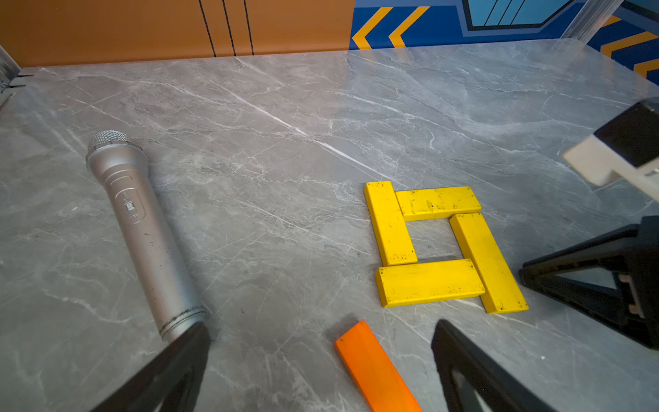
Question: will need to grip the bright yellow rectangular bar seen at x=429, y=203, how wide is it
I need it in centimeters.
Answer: Around 3.3cm across.

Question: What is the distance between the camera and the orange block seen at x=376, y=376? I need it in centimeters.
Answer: It's about 16.8cm away.

